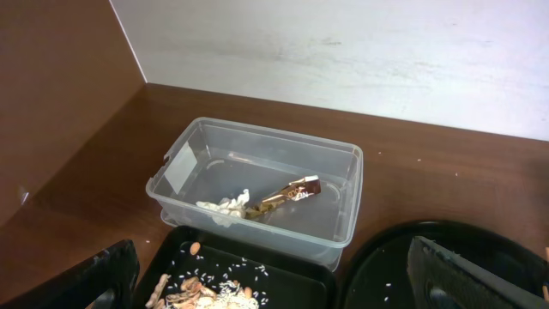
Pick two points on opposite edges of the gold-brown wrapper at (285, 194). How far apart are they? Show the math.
True span ≈ 13.9 cm
Edge pixels: (246, 209), (319, 182)
Span in the image = sqrt((319 - 246)^2 + (209 - 182)^2) = 78 px
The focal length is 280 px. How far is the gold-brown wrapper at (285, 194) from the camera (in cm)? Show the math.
Depth = focal length * true span / span in the image = 280 * 13.9 / 78 = 49.9 cm
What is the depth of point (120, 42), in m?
0.70
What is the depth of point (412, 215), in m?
0.49
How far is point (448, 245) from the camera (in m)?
0.45
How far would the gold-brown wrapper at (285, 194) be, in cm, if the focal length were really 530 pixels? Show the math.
Depth = focal length * true span / span in the image = 530 * 13.9 / 78 = 94.4 cm
